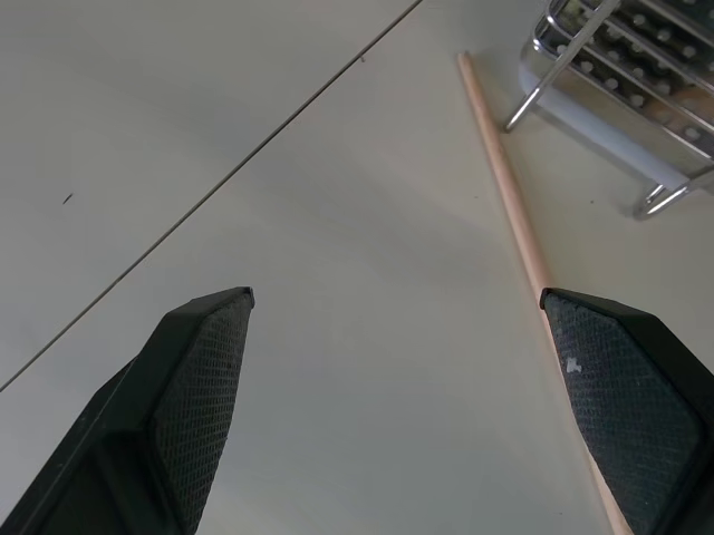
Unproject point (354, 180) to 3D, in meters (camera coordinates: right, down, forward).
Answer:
(-0.001, -0.033, 0.167)

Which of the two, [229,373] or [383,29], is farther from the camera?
[383,29]

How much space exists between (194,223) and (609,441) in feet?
0.480

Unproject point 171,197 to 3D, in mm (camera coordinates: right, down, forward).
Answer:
(-71, -27, 167)

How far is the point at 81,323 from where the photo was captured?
16.1 cm

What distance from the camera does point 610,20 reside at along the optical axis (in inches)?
5.20

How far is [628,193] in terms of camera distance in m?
0.163

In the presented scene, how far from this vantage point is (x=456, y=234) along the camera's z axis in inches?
6.38

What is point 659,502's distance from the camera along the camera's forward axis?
0.064 meters

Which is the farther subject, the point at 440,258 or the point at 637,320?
the point at 440,258

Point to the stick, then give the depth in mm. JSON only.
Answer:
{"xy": [508, 201], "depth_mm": 163}

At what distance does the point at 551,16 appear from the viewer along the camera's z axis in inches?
5.18

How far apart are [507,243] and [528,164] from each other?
32mm

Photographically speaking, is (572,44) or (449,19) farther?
(449,19)

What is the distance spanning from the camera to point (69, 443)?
2.30 inches

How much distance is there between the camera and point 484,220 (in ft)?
0.533

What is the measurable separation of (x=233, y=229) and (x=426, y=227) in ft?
0.236

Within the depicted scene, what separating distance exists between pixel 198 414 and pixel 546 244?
13.5cm
